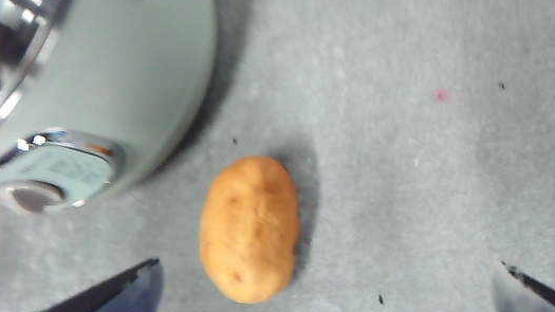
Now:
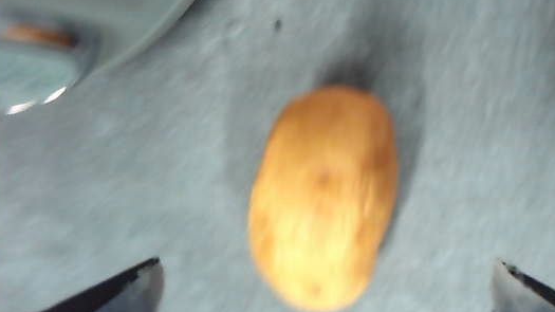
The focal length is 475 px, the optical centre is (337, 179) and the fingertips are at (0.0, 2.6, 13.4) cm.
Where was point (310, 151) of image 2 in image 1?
[226, 187]
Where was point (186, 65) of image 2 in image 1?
[186, 175]
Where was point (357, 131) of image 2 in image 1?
[252, 170]
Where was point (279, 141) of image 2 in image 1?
[213, 187]
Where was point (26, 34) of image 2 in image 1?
[84, 146]
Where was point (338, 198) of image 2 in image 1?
[241, 210]
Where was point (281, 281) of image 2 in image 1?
[216, 275]
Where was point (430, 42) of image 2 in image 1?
[316, 131]
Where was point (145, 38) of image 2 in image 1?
[154, 154]
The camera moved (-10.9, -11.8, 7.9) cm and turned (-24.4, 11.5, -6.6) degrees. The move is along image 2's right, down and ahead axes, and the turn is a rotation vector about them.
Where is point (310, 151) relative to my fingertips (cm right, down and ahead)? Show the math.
In image 1: (226, 187)
Lens distortion: small
Corrected for the turn = (226, 187) rotated by (24.4, -11.5, 6.6) degrees = (113, -57)
Disparity in y = -57 - 151 = -208 px
Pixels from centre = -57 - 179 = -236 px
Depth = (focal length × move down - pixels from centre × move ahead) / disparity = (475 × (-11.8) - (-236) × 7.9) / (-208) = (-5605 - (-1864.4)) / (-208) = -3740.6 / (-208) = 18.0 cm
Right of the camera = (x - centre x) × depth / focal length = (310 - 337) × 18.0 / 475 = -1.0 cm
Down from the camera = (y - centre y) × depth / focal length = (151 - 179) × 18.0 / 475 = -1.1 cm
Offset = (right, down, depth) - fingertips = (-1.0, -1.1, 18.0) - (0.0, 2.6, 13.4) = (-1.0, -3.7, 4.6) cm
Between the fingers? no
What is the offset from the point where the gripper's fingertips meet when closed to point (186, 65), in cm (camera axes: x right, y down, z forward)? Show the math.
In image 1: (186, 175)
Lens distortion: small
Corrected for the turn = (186, 175) rotated by (24.4, -11.5, 6.6) degrees = (60, -82)
Disparity in y = -82 - 65 = -147 px
Pixels from centre = -82 - 179 = -261 px
Depth = (focal length × move down - pixels from centre × move ahead) / disparity = (475 × (-11.8) - (-261) × 7.9) / (-147) = (-5605 - (-2061.9)) / (-147) = -3543.1 / (-147) = 24.1 cm
Right of the camera = (x - centre x) × depth / focal length = (186 - 337) × 24.1 / 475 = -7.7 cm
Down from the camera = (y - centre y) × depth / focal length = (65 - 179) × 24.1 / 475 = -5.8 cm
Offset = (right, down, depth) - fingertips = (-7.7, -5.8, 24.1) - (0.0, 2.6, 13.4) = (-7.7, -8.4, 10.7) cm
Between the fingers? no
